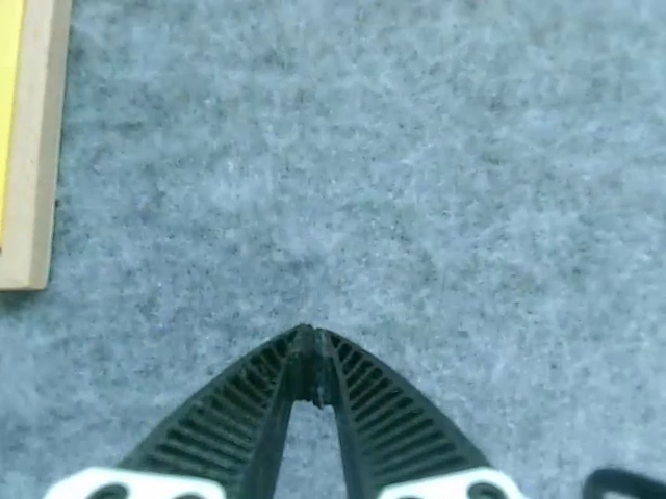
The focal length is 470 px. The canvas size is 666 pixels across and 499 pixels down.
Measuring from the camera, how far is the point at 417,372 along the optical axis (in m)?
0.133

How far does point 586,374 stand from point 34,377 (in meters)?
0.158

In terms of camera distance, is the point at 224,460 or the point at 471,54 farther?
the point at 471,54

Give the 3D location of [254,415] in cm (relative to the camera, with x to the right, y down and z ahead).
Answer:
(-1.8, 3.3, 9.2)

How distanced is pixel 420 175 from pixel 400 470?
8.7 centimetres

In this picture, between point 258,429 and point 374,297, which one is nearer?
point 258,429

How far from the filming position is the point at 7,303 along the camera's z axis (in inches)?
5.61

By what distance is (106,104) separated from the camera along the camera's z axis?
0.151m

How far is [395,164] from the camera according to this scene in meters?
0.142

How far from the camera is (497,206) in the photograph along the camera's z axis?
0.454ft

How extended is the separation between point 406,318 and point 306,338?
0.106ft

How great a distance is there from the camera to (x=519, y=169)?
140mm

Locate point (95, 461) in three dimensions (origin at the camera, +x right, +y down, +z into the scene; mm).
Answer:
(-71, 60, 134)

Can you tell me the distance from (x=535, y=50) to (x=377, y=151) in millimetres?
58

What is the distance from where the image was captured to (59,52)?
15.1cm

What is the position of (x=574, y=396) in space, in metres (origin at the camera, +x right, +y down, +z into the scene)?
(0.063, 0.040, 0.129)

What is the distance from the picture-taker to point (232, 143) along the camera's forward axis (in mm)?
146

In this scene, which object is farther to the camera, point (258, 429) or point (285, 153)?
point (285, 153)

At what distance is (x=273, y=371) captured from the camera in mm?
106

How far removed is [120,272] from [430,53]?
11.7 centimetres

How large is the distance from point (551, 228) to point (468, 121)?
0.040 metres
